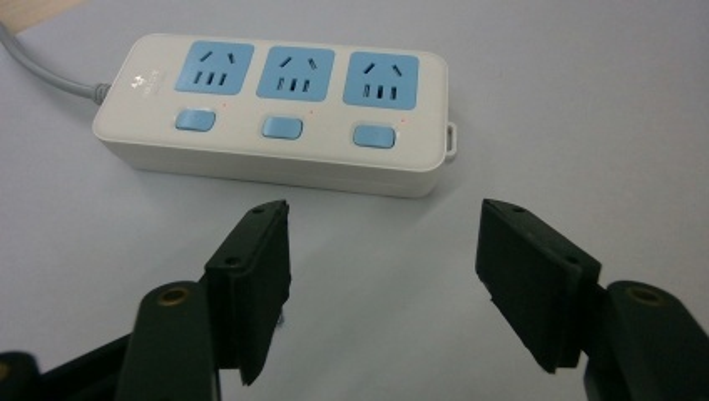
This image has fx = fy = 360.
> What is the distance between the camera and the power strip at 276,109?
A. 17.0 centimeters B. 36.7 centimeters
A. 17.0 centimeters
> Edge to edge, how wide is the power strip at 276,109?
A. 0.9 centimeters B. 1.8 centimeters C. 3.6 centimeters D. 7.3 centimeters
D. 7.3 centimeters
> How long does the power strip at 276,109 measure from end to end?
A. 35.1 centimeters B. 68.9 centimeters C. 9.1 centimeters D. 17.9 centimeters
D. 17.9 centimeters
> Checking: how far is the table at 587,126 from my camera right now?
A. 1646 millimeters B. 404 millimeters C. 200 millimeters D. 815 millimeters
C. 200 millimeters
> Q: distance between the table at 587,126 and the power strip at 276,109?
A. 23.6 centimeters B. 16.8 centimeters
B. 16.8 centimeters
